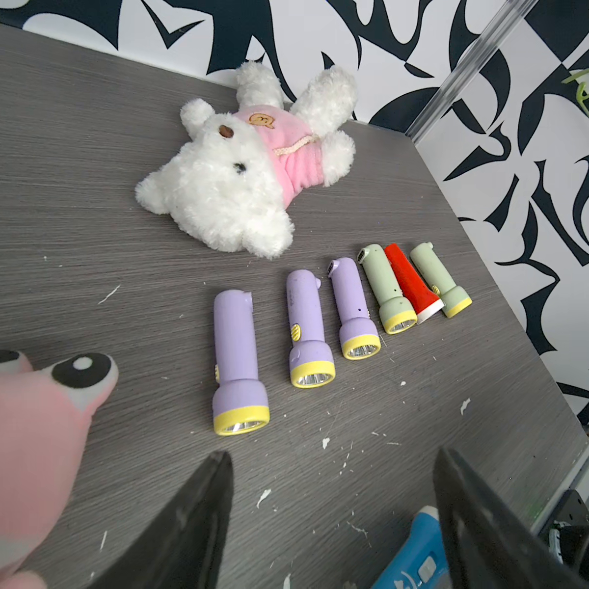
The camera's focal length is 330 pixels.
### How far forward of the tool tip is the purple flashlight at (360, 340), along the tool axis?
23.9 centimeters.

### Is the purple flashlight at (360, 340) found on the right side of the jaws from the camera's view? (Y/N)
Y.

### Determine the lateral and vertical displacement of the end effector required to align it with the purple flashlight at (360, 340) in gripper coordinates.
Right: 3.6 centimeters, down: 13.1 centimeters.

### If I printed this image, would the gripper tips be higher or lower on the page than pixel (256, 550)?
Higher.

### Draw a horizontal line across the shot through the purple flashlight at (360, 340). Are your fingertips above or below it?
Below.

